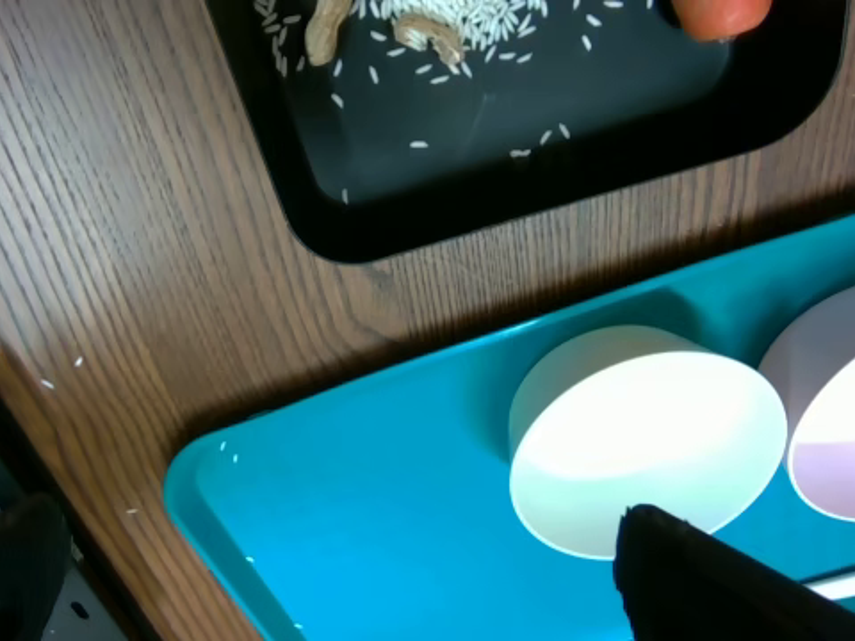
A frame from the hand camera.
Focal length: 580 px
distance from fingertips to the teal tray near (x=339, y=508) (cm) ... 25
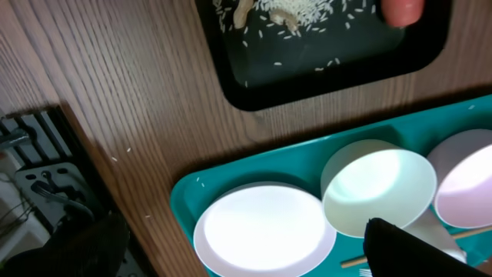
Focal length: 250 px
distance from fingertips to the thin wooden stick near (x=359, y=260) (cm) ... 37
